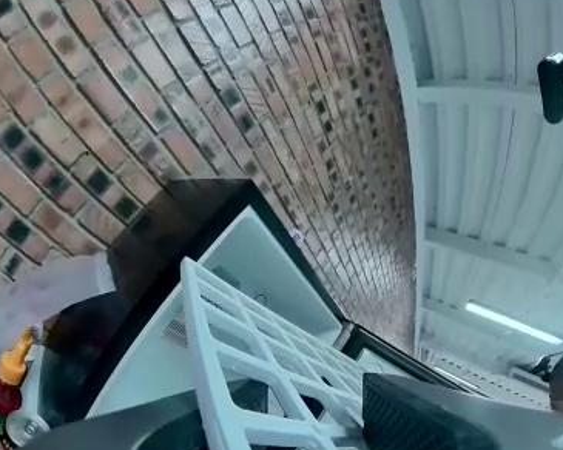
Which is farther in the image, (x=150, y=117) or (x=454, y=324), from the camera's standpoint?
(x=454, y=324)

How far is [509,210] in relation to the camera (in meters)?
1.462

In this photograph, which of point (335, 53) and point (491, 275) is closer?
point (335, 53)

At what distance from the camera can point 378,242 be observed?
1.360m

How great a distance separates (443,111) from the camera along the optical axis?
1.423 meters

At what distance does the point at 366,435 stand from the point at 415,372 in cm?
45.5

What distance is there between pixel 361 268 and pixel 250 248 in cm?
106.5

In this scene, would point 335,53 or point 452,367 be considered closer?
point 335,53

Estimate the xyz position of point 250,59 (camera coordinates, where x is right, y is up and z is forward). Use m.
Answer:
(-0.090, 0.448, 0.586)

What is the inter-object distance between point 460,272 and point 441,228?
768 millimetres

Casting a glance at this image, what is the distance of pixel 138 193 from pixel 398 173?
1360 mm

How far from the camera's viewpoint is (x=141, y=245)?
326 millimetres

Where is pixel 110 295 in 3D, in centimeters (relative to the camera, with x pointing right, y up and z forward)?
(-22.8, -8.3, 26.7)

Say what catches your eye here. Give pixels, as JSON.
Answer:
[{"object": "shelf", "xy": [262, 373]}]

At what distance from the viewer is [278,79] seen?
2.161 feet

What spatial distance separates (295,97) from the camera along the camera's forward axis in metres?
0.713

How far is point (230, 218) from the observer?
26.8cm

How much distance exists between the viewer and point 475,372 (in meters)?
3.477
